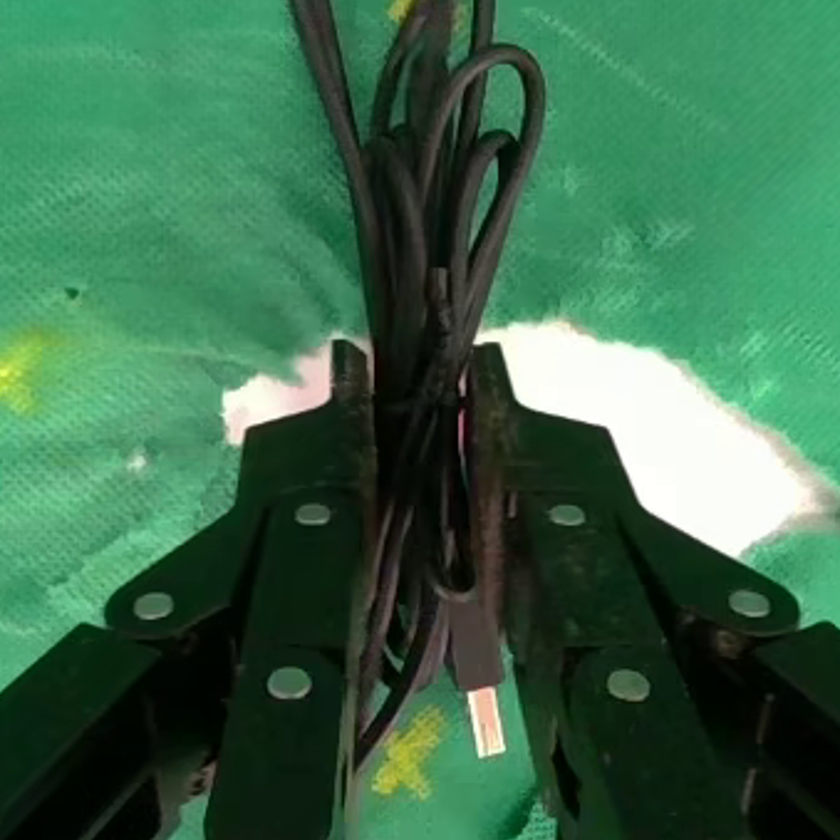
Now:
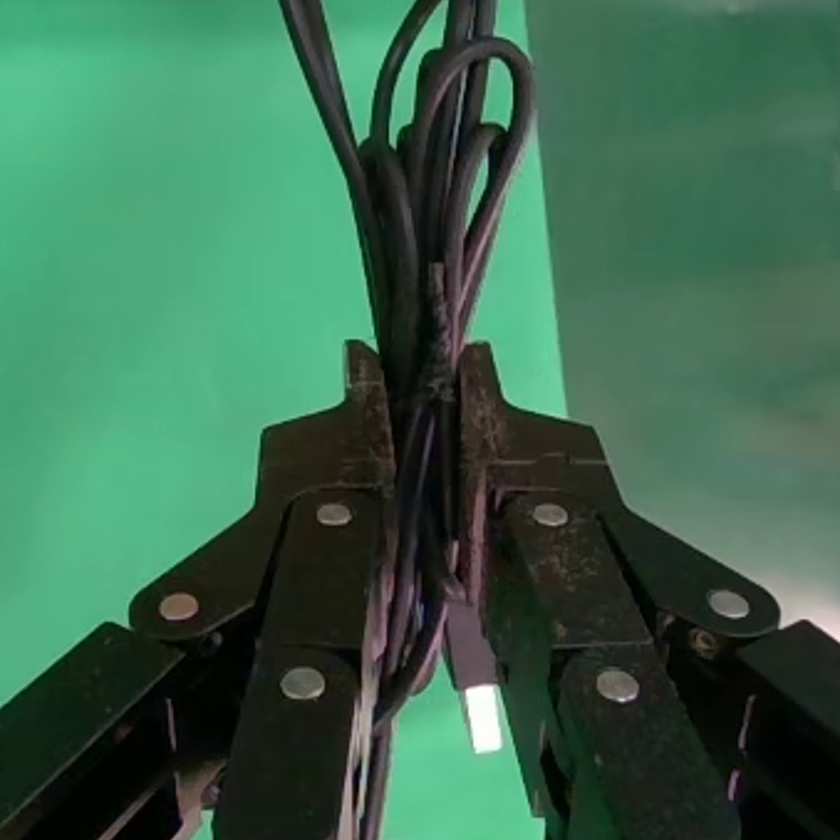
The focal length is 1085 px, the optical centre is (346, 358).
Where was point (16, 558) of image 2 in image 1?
out of view
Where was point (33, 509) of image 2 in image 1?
out of view
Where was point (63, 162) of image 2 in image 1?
out of view
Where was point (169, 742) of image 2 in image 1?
on the gripper
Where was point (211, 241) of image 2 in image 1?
out of view
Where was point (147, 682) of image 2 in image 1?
on the gripper
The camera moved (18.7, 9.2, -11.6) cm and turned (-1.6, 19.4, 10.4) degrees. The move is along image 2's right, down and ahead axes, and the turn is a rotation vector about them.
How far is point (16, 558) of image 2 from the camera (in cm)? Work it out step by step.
In image 1: out of view, so can't triangulate
Estimated depth ≈ 35.5 cm
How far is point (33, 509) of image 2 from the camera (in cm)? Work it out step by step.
In image 1: out of view, so can't triangulate
Estimated depth ≈ 35.6 cm
